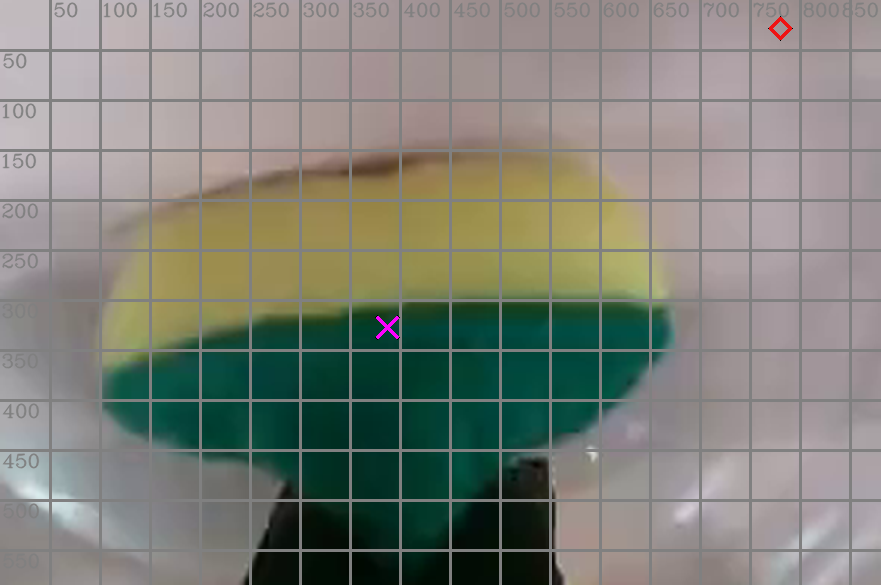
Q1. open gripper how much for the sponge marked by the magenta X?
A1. About 5.9 cm.

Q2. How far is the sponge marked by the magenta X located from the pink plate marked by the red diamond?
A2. About 5.9 cm.

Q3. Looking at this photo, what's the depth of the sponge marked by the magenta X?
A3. About 13.8 cm.

